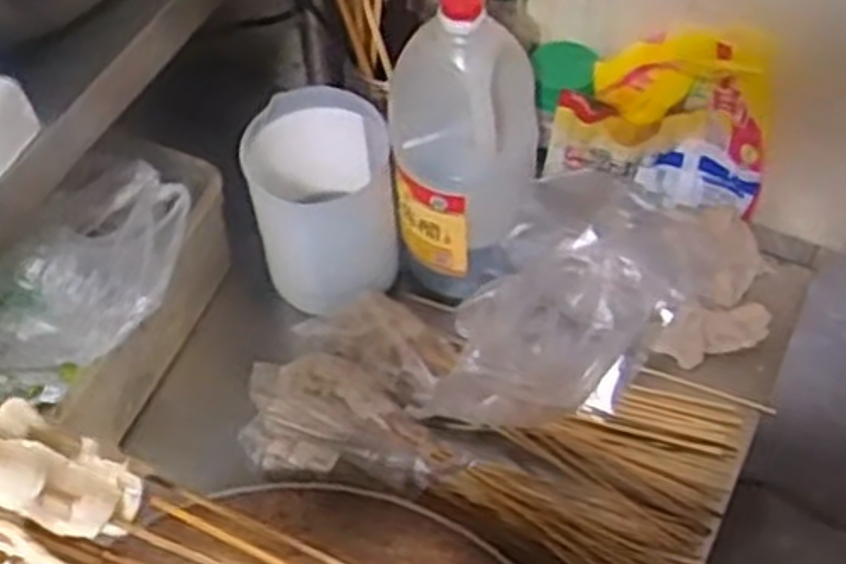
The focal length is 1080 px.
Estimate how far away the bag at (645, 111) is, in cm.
90.7
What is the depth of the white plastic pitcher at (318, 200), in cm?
91.3
